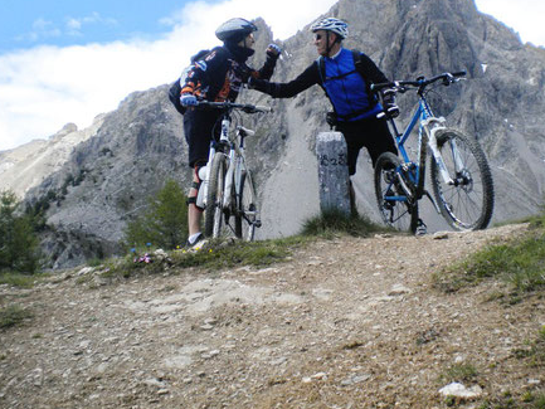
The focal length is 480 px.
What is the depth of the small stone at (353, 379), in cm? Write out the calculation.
Opposite edges: (340, 383), (370, 375)
Physical size ≈ 18.8 cm
Apparent size = √((370 - 340)² + (383 - 375)²) = 31 px
Distance from the camera = focal length · physical size / apparent size = 480 · 18.8 / 31 = 291.1 cm
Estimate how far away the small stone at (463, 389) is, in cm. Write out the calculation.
Opposite edges: (439, 389), (482, 392)
Physical size ≈ 23.2 cm
Apparent size = √((482 - 439)² + (392 - 389)²) = 43 px
Distance from the camera = focal length · physical size / apparent size = 480 · 23.2 / 43 = 259.0 cm
